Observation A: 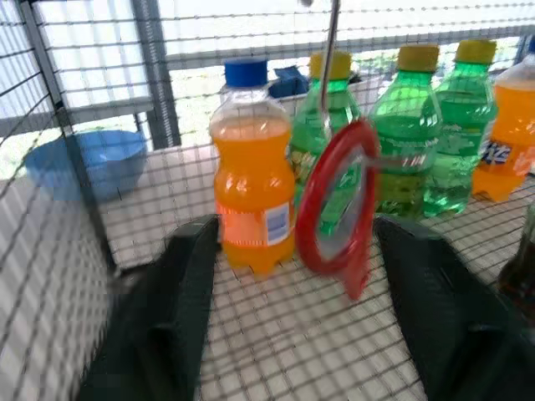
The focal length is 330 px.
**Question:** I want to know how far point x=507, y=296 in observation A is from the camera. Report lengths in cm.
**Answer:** Estimated at 24.5 centimetres.

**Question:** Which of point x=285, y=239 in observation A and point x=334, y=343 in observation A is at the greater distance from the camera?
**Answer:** Point x=285, y=239 in observation A is farther.

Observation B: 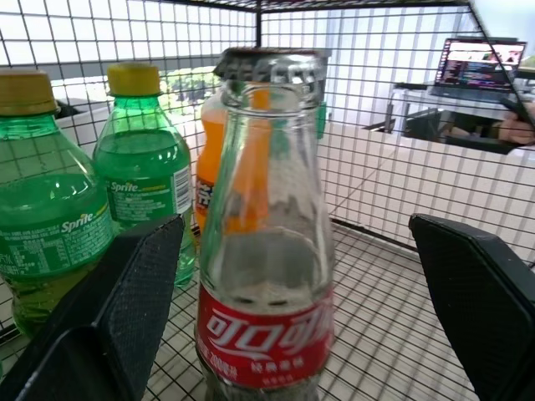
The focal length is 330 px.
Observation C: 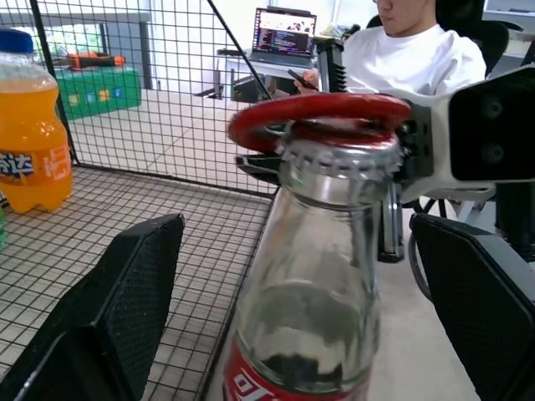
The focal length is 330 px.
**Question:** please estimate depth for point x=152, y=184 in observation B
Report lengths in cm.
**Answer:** The depth is 20.6 centimetres.

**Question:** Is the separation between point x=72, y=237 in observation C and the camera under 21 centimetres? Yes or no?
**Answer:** no

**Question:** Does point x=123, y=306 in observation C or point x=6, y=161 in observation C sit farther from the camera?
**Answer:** That's point x=6, y=161 in observation C.

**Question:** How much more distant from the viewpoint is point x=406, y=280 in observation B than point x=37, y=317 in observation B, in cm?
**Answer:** Around 10.6 centimetres, I think.

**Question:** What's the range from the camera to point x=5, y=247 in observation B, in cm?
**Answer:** Depth: 16.4 centimetres.

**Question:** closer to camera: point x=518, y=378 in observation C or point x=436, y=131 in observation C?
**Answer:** It looks like point x=518, y=378 in observation C is nearer.

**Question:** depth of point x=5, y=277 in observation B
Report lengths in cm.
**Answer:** It's roughly 17.9 centimetres from the lens.

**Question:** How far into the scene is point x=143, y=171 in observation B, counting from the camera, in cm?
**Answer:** About 20.2 centimetres from the camera.

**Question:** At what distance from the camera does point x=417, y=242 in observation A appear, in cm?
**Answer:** That's 8.1 centimetres.

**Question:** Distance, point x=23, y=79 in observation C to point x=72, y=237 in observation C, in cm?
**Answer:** The distance is about 14.6 centimetres.

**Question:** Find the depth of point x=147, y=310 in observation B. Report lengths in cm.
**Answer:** Point x=147, y=310 in observation B sits about 7.0 centimetres away.

